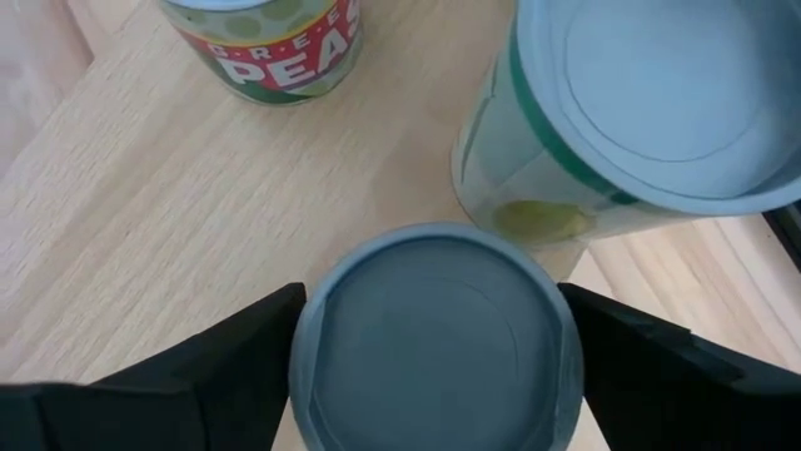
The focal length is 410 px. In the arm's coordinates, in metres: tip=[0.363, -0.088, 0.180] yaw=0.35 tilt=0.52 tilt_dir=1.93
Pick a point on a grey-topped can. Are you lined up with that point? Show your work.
Grey-topped can: at (432, 337)
Spot straight below the gripper: (436, 297)
Error right in the image ≈ -0.002 m
Error up in the image ≈ -0.010 m
Image right, in the arm's axes = (cos(yaw), sin(yaw)) = (cos(0.35), sin(0.35)) = (0.939, 0.343)
Image up, in the arm's axes = (-sin(yaw), cos(yaw)) = (-0.343, 0.939)
Move = error right × image right + error up × image up = -0.002 × (0.939, 0.343) + (-0.010) × (-0.343, 0.939) = (0.002, -0.010) m
Target = tip + move = (0.363, -0.088) + (0.002, -0.010) = (0.365, -0.098) m
Length of the move = √(0.002² + (-0.010)²) = 0.010 m
Lined up (within 0.02 m)? 0.010 < 0.02, so yes
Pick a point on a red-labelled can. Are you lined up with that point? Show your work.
Red-labelled can: at (269, 44)
Spot straight below the gripper: (436, 297)
Error right in the image ≈ -0.047 m
Error up in the image ≈ 0.070 m
Image right, in the arm's axes = (cos(yaw), sin(yaw)) = (cos(0.35), sin(0.35)) = (0.939, 0.343)
Image up, in the arm's axes = (-sin(yaw), cos(yaw)) = (-0.343, 0.939)
Move = error right × image right + error up × image up = -0.047 × (0.939, 0.343) + 0.070 × (-0.343, 0.939) = (-0.068, 0.050) m
Target = tip + move = (0.363, -0.088) + (-0.068, 0.050) = (0.295, -0.038) m
Length of the move = √((-0.068)² + 0.050²) = 0.084 m
Lined up (within 0.02 m)? 0.084 ≥ 0.02, so no
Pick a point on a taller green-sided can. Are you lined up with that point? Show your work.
Taller green-sided can: at (626, 119)
Spot straight below the gripper: (436, 297)
Error right in the image ≈ 0.032 m
Error up in the image ≈ 0.031 m
Image right, in the arm's axes = (cos(yaw), sin(yaw)) = (cos(0.35), sin(0.35)) = (0.939, 0.343)
Image up, in the arm's axes = (-sin(yaw), cos(yaw)) = (-0.343, 0.939)
Move = error right × image right + error up × image up = 0.032 × (0.939, 0.343) + 0.031 × (-0.343, 0.939) = (0.019, 0.040) m
Target = tip + move = (0.363, -0.088) + (0.019, 0.040) = (0.382, -0.048) m
Length of the move = √(0.019² + 0.040²) = 0.044 m
Lined up (within 0.02 m)? 0.044 ≥ 0.02, so no
